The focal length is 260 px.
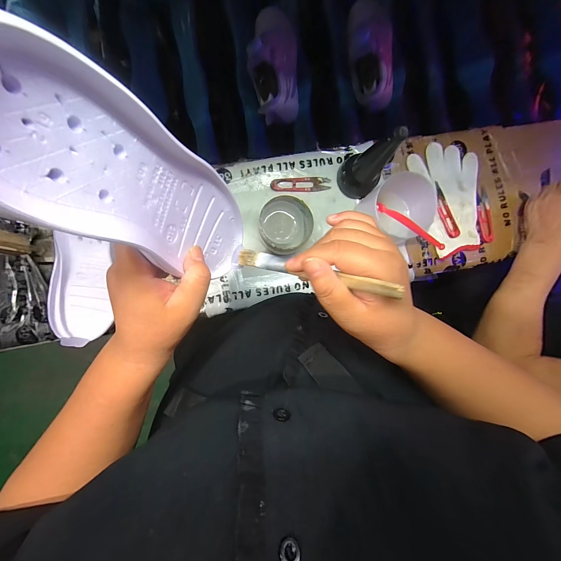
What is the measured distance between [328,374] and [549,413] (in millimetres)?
193

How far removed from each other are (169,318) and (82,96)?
0.146m

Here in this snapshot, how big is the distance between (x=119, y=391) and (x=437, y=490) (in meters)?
0.240

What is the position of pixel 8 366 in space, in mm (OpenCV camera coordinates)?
(-1127, 357, 1040)

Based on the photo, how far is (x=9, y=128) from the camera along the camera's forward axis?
0.102m

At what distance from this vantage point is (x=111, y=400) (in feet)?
0.713

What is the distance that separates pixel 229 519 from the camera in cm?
13.7

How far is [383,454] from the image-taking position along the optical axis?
168 mm

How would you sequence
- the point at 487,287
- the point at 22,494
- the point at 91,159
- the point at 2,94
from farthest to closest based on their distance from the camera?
the point at 487,287
the point at 22,494
the point at 91,159
the point at 2,94

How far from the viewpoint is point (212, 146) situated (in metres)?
0.505

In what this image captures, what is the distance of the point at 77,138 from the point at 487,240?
23.90 inches

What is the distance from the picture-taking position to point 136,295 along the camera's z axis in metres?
0.197

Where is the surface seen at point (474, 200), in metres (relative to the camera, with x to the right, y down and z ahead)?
(0.357, -0.147, 0.499)

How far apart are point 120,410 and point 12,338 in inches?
13.01

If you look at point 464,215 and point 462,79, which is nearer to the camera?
point 464,215

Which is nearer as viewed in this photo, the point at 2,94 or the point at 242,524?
the point at 2,94

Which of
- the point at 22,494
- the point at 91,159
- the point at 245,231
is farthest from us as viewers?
the point at 245,231

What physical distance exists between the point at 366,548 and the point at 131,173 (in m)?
0.249

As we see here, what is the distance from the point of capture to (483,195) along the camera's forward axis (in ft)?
1.652

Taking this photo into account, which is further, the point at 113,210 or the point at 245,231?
the point at 245,231

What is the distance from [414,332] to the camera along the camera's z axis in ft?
0.737

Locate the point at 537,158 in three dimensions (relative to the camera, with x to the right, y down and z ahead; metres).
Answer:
(0.510, -0.242, 0.544)

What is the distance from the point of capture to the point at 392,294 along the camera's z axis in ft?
0.587
